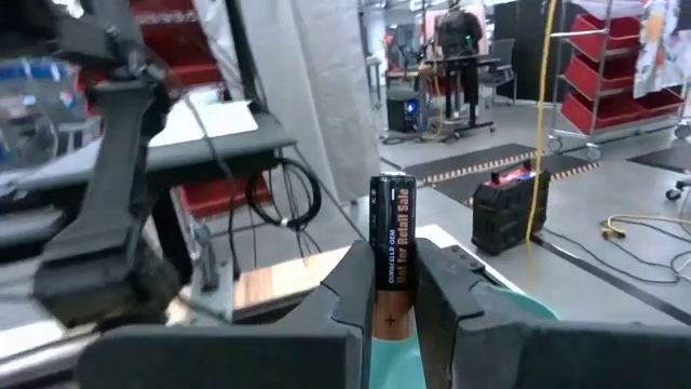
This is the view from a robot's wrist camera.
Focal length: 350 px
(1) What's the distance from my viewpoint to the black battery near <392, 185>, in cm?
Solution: 10.1 cm or so.
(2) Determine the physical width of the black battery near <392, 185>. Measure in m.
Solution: It's about 0.013 m across.
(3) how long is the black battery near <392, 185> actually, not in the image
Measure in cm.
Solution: I'd say 3.3 cm.
